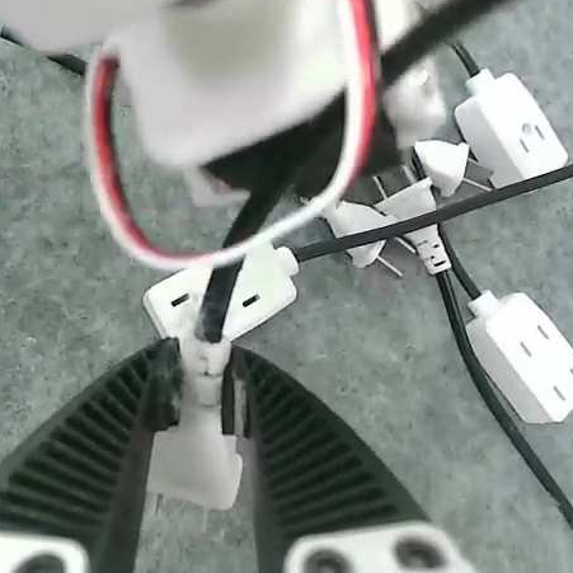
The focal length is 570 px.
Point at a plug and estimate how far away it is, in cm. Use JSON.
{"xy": [521, 350], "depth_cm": 23.4}
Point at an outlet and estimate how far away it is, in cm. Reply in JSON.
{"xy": [264, 290], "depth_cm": 20.4}
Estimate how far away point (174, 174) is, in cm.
22.7
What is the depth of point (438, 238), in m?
0.24
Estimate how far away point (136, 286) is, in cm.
21.4
